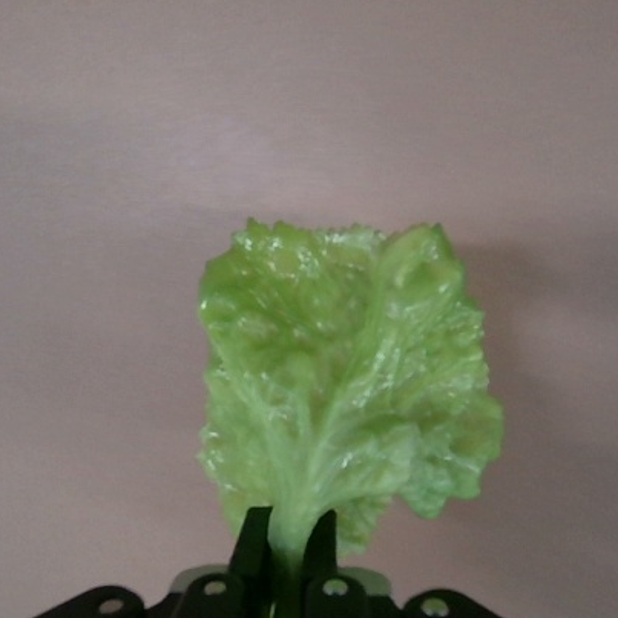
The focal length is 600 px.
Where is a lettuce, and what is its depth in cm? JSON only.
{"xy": [347, 373], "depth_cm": 15.4}
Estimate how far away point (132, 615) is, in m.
0.11
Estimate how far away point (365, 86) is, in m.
0.22
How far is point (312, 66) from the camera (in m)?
0.22
